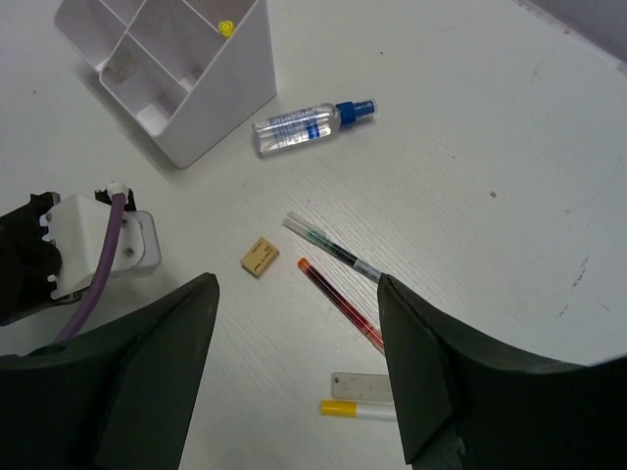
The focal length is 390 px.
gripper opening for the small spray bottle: 3.3 centimetres
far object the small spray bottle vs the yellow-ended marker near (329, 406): the small spray bottle
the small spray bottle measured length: 13.1 centimetres
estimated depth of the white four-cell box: 35.2 centimetres
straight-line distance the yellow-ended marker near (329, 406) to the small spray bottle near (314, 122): 27.5 centimetres
